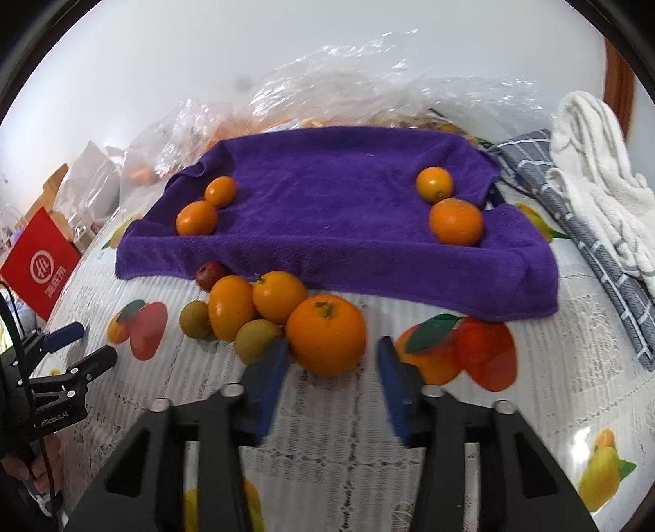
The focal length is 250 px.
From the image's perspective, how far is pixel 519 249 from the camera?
0.124 meters

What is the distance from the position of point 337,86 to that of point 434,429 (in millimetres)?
391

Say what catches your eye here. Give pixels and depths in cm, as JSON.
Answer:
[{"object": "big orange", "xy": [325, 333], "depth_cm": 11.4}, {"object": "green fruit", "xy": [256, 340], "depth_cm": 12.7}, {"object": "purple towel", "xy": [339, 229], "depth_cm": 19.7}]

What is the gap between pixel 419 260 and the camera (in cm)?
13.8

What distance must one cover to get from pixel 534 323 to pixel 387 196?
0.165 m

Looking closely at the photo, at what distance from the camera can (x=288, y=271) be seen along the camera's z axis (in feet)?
0.525

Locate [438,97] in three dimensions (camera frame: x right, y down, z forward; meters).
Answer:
(0.123, -0.210, 0.217)

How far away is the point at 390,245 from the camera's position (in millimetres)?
138

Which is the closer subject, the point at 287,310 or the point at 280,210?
the point at 287,310

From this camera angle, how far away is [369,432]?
11.1 cm

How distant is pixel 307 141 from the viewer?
0.282 meters

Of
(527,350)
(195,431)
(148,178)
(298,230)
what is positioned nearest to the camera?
(195,431)

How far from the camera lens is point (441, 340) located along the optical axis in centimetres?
13.7

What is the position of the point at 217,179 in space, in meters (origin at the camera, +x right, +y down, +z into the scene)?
(-0.116, -0.101, 0.224)

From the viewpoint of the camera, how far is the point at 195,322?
14.2 centimetres

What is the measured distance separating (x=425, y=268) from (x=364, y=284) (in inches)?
1.53

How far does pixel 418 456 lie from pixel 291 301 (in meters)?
0.107

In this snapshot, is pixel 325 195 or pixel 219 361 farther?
pixel 325 195
